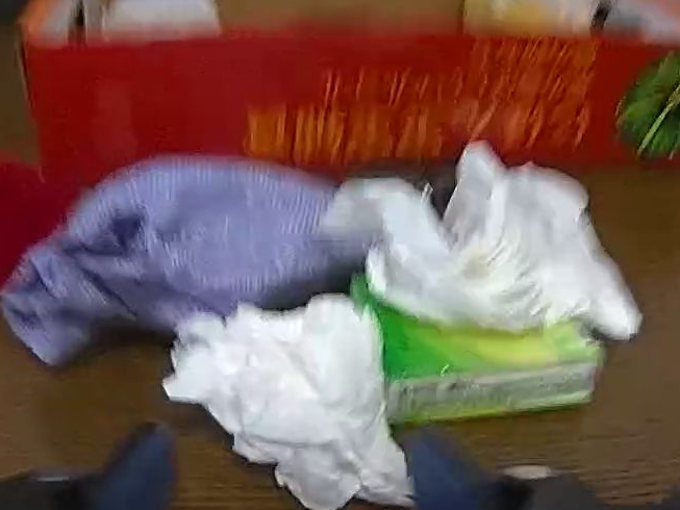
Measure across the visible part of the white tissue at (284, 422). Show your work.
Real span: about 4.6 cm
Opposite edges: (271, 314), (294, 497)
Span in pixels = sqrt((294 - 271)^2 + (497 - 314)^2) = 184 px
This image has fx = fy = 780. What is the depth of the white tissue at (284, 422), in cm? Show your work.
Depth = focal length * real span / span in pixels = 780 * 4.6 / 184 = 19.5 cm
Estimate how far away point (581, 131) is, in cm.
31.8
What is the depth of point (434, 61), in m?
0.30
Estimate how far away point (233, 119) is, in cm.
30.3
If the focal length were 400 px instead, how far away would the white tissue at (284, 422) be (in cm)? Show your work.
Depth = focal length * real span / span in pixels = 400 * 4.6 / 184 = 10.0 cm
